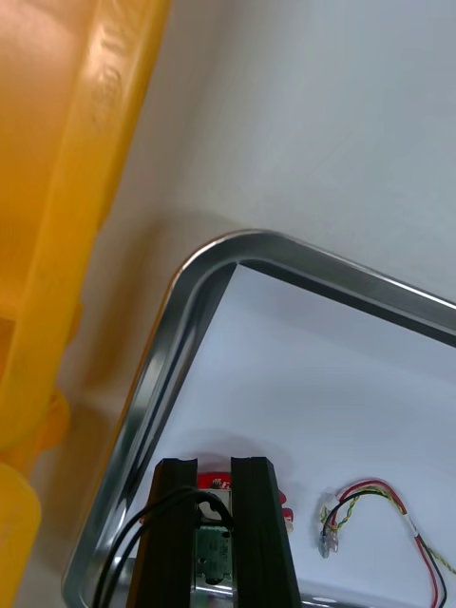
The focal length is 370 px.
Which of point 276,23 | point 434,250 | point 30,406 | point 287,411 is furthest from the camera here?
point 287,411

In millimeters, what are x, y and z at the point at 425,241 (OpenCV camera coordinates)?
(108, -28, 193)

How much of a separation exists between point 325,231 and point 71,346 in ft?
0.470

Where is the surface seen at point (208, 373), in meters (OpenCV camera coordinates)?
(-0.006, 0.043, 0.205)

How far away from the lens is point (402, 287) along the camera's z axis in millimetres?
169

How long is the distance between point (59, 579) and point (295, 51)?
0.340m

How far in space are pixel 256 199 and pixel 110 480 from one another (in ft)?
0.520

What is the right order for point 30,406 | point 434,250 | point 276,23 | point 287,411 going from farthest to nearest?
point 287,411
point 434,250
point 276,23
point 30,406

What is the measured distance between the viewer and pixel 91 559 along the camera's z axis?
21.1 cm

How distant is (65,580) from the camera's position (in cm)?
21.0

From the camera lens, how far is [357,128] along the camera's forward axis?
0.173 m

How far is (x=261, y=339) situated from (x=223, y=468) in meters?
0.090

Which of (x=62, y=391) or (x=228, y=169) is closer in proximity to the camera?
(x=228, y=169)

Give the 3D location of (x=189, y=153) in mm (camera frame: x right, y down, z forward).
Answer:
(-13, -65, 171)

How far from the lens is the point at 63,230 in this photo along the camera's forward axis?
11.0 centimetres

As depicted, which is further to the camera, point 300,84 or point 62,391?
point 62,391

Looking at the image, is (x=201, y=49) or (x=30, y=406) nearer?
(x=30, y=406)

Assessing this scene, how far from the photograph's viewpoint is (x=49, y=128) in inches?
6.30

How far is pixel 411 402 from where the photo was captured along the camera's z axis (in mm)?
224

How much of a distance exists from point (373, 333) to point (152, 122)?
0.516 feet

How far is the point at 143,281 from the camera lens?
0.187 metres

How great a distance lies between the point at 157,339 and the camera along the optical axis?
0.546ft

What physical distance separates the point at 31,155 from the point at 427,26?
0.182 metres
